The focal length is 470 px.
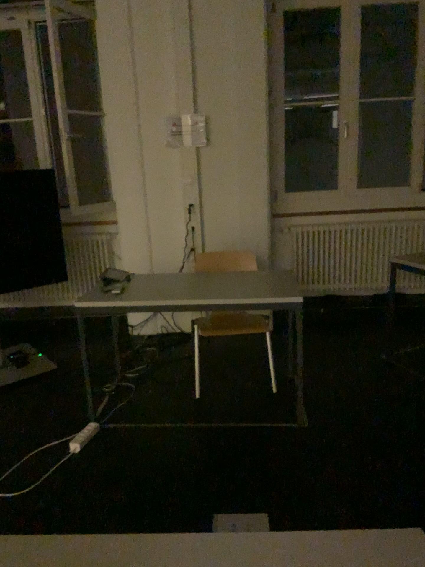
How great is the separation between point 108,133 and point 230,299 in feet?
6.14

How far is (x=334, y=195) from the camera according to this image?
13.7 feet

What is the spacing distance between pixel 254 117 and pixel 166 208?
96 centimetres

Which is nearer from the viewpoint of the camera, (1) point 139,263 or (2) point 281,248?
(1) point 139,263

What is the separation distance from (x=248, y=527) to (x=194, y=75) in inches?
117

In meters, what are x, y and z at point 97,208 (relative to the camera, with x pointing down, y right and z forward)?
(-0.62, -1.02, 4.24)

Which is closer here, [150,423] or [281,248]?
[150,423]

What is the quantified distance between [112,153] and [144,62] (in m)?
0.70

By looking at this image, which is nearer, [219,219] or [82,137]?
[219,219]

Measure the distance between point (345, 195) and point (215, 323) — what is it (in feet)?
6.43

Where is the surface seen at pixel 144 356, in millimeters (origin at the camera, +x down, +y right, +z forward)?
(597, -510, 3572)

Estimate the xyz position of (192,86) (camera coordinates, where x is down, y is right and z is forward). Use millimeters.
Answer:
(-1414, -141, 3514)

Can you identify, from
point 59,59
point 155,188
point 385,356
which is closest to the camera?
point 385,356

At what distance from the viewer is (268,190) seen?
12.1ft

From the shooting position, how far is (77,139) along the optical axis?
4.14m

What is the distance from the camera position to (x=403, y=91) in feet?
13.0

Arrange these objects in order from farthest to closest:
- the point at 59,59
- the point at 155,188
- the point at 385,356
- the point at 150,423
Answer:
the point at 59,59 → the point at 155,188 → the point at 385,356 → the point at 150,423

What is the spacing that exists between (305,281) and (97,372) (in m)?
2.00

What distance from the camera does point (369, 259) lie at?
4137 millimetres

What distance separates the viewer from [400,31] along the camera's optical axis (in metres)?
3.89

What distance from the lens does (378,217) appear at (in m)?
4.12

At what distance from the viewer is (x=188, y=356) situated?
11.6 feet

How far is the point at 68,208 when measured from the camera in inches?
169
